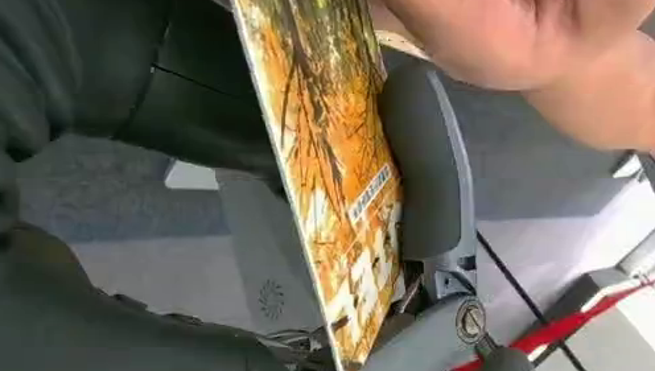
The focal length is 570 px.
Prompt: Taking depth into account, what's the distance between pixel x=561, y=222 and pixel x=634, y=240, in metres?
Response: Approx. 2.044 m.

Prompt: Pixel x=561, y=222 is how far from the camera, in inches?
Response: Approx. 148.7 in.

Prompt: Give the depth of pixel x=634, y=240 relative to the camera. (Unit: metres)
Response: Approx. 5.239 m.

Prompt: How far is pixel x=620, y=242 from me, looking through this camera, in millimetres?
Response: Approx. 4975 mm.

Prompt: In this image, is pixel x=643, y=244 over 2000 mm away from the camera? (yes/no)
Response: Yes.

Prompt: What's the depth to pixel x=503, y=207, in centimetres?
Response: Approx. 304.6 cm.

